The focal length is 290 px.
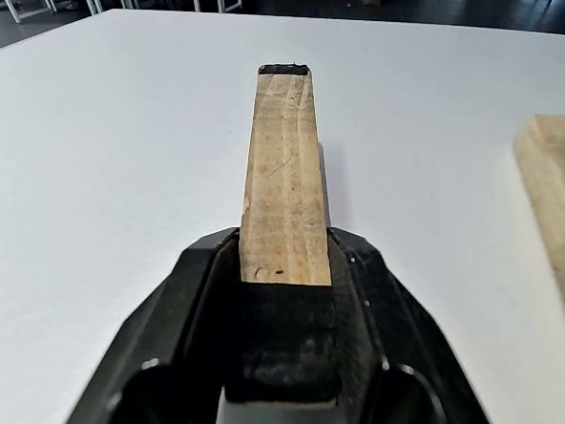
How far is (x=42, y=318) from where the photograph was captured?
9.5 cm

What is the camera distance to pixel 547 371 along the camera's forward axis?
0.077m

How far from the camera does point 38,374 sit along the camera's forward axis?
0.083m

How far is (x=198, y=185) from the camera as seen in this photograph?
5.56 inches

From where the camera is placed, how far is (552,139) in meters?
0.128

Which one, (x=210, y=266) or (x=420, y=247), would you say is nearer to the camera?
(x=210, y=266)

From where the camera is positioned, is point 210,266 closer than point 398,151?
Yes

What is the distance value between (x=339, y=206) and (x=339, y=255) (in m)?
0.055

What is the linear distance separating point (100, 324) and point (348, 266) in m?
0.081

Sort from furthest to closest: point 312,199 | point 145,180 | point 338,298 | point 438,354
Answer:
1. point 145,180
2. point 312,199
3. point 338,298
4. point 438,354

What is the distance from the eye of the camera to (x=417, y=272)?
10.3cm

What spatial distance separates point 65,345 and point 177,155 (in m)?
0.100

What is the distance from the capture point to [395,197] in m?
0.131

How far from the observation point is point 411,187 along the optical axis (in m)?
0.135

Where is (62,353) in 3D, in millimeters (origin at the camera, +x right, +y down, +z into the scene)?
(-66, 43, 87)

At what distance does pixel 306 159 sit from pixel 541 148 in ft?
0.358

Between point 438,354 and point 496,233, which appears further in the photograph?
point 496,233

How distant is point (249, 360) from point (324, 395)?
0.065 feet

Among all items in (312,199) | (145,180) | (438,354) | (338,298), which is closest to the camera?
(438,354)

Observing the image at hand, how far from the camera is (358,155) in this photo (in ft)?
0.508

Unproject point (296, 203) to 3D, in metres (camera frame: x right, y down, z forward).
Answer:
(0.005, -0.003, 0.101)

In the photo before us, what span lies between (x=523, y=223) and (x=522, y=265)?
0.023 metres

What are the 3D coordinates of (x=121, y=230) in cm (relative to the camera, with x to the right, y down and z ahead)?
(-6.6, 0.8, 12.1)
